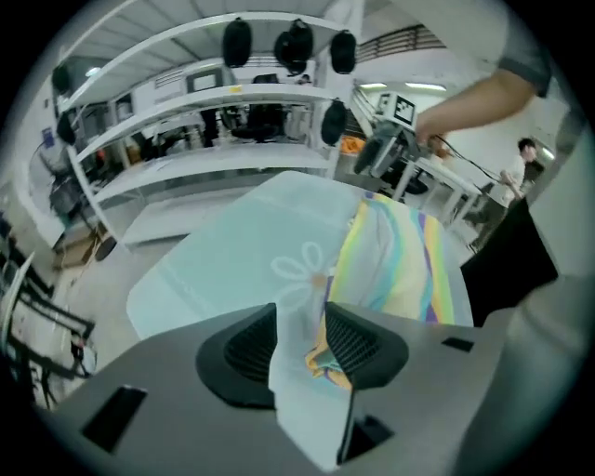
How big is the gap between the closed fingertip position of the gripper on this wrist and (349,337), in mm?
43

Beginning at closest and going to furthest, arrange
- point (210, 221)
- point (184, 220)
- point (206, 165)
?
1. point (210, 221)
2. point (206, 165)
3. point (184, 220)

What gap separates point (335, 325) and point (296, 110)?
4158 millimetres

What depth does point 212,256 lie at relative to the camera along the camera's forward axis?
226 mm

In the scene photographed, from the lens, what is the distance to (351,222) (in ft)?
1.038

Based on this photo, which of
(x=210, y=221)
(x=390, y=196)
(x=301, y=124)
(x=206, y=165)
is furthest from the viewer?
(x=301, y=124)

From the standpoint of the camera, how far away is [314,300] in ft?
0.620

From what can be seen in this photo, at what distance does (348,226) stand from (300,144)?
1255 mm

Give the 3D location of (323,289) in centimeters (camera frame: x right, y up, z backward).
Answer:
(3.8, -8.0, -20.2)

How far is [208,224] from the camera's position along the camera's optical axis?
28.1 cm

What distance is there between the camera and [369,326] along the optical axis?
0.067m

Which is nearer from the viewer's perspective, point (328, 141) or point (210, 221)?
point (210, 221)

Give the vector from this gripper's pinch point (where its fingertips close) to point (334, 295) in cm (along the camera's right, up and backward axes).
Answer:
(4.3, -3.1, -8.0)

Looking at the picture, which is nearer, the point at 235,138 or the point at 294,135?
the point at 235,138

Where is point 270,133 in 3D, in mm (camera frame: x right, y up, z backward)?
(-302, 1095, -1264)

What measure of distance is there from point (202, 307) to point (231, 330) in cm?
14.7

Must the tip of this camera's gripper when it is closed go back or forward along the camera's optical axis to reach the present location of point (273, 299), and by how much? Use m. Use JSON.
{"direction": "forward", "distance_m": 0.075}

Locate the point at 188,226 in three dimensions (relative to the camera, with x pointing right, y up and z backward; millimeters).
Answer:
(-896, 86, -963)

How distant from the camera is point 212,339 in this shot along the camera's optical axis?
5.5 centimetres

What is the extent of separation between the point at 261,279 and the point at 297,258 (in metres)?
0.069

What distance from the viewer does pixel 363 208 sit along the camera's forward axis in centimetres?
33.0

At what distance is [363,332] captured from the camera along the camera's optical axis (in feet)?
0.217

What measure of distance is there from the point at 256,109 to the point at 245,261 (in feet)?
6.382

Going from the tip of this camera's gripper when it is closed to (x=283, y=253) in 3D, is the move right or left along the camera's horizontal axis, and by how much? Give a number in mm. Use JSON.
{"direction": "left", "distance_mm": 36}

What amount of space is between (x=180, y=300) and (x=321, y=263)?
0.766 ft

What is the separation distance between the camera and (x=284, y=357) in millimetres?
134

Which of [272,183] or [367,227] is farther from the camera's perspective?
[272,183]
